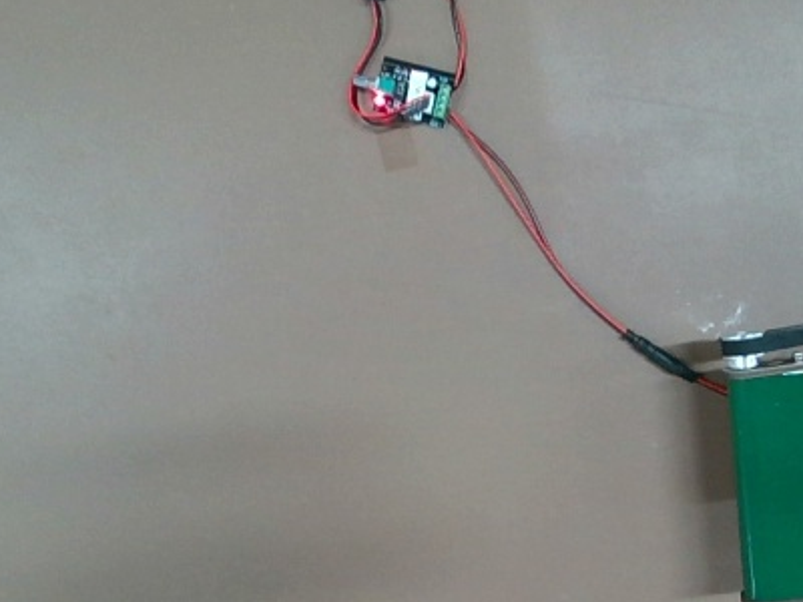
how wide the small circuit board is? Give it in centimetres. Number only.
3.3
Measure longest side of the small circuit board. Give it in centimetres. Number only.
4.7
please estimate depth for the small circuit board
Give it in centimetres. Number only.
50.7
